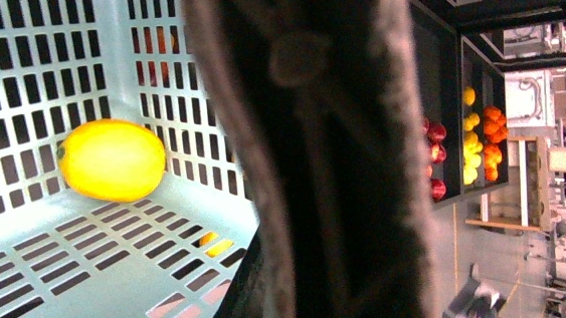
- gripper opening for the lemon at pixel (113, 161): 81 millimetres
